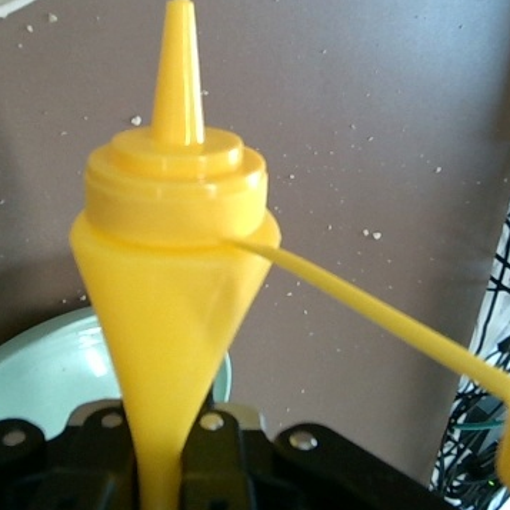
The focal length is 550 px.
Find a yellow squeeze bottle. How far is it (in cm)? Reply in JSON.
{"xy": [175, 190], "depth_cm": 10.3}
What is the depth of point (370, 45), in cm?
33.6
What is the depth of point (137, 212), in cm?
10.4
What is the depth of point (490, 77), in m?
0.44
